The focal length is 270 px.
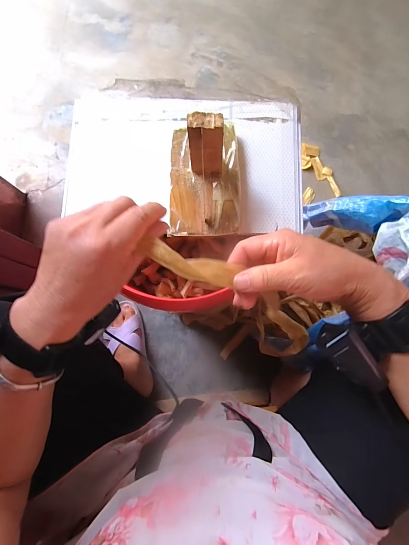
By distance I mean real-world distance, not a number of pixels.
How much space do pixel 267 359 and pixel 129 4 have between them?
1.18 meters

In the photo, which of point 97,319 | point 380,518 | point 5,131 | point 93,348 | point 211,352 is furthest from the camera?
point 5,131

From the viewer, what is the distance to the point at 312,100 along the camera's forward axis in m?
0.82

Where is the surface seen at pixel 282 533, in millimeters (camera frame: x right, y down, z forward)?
(60, 201, 212)

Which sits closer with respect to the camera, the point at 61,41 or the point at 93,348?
the point at 93,348

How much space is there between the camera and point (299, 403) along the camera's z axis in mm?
421

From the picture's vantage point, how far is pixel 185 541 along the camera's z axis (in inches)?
8.36

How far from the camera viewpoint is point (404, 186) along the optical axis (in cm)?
75.0

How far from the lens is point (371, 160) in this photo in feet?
2.54

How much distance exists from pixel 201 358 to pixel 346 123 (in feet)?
2.57

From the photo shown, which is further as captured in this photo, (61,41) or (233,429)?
(61,41)

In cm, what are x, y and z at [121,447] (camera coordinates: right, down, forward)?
(-10.2, 21.5, 33.8)

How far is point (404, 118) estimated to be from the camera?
80.8 cm

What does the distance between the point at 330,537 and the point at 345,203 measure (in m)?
0.46

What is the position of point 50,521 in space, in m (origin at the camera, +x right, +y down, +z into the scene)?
(-0.178, 0.288, 0.318)

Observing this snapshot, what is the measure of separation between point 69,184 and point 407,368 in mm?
435

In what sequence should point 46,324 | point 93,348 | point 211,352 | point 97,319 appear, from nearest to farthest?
point 46,324
point 97,319
point 93,348
point 211,352

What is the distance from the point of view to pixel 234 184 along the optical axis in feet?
1.14

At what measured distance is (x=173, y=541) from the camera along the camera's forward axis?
8.36 inches

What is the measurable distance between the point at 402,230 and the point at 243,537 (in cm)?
40.9

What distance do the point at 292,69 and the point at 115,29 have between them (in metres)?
0.57

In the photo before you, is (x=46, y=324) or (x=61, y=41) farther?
(x=61, y=41)

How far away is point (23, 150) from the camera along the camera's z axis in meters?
0.80
